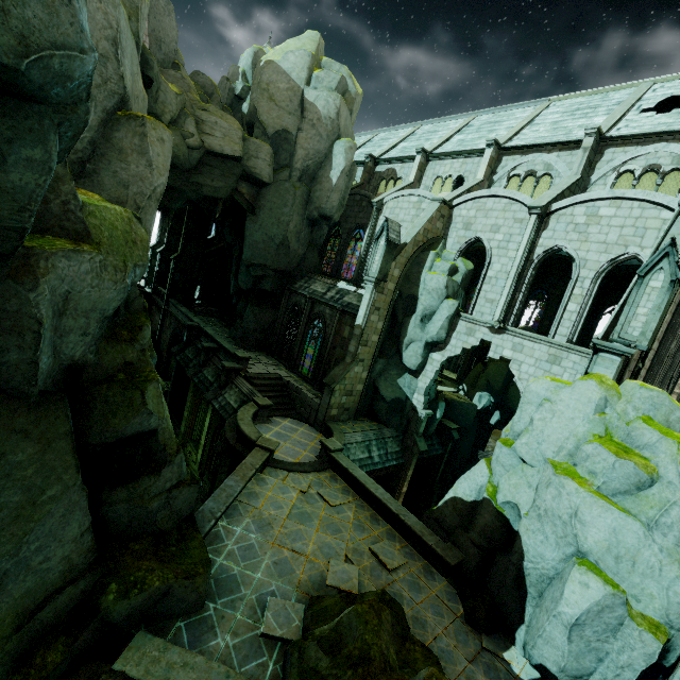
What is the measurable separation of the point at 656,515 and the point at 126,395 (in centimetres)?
1332

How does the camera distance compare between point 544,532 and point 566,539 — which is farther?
point 544,532

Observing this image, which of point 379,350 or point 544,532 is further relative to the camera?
point 379,350

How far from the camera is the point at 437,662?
294 inches

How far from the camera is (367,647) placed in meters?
6.96

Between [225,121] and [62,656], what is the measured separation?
2445cm

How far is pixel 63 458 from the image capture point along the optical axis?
7.00m

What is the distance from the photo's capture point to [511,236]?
18781 mm

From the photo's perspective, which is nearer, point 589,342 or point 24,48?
point 24,48

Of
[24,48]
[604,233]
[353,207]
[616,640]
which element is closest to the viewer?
[24,48]

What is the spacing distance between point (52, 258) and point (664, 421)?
15850mm

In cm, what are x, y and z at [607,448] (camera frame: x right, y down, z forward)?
(745, 304, 948)

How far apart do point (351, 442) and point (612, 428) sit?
1247cm

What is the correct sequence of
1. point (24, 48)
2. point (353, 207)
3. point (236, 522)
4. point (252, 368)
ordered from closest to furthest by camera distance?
point (24, 48), point (236, 522), point (252, 368), point (353, 207)

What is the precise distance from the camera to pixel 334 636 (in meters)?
7.32

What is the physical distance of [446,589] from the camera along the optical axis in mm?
11703

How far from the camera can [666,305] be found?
34.8 feet

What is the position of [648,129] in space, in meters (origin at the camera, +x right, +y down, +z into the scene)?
(16.11, -11.01, 17.75)

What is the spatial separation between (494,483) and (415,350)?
9.88 meters

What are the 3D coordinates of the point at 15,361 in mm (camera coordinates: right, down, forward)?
(-5967, 400, 6250)

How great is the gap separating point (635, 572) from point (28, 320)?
14.4m

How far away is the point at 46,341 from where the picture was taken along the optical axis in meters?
6.57

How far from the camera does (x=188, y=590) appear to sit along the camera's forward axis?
8406 millimetres
